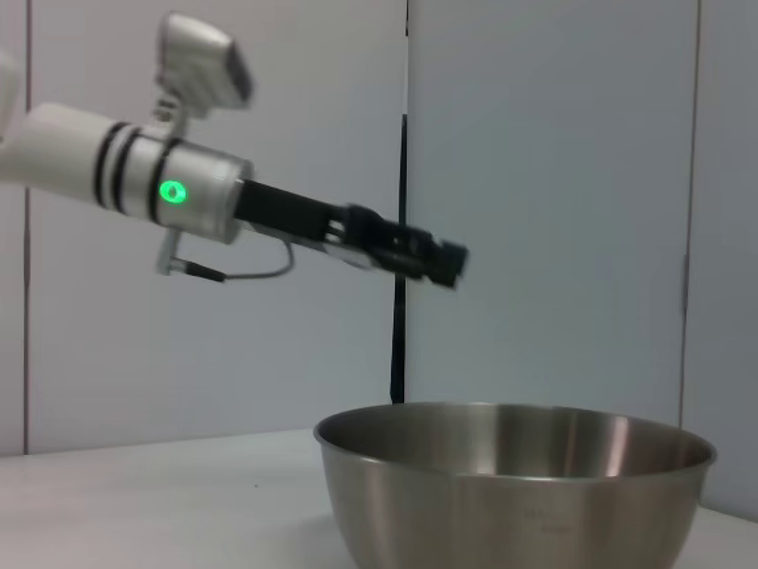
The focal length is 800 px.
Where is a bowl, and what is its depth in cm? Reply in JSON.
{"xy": [498, 517], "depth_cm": 38.0}
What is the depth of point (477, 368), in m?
0.912
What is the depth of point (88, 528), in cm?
57.5
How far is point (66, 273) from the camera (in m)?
0.817
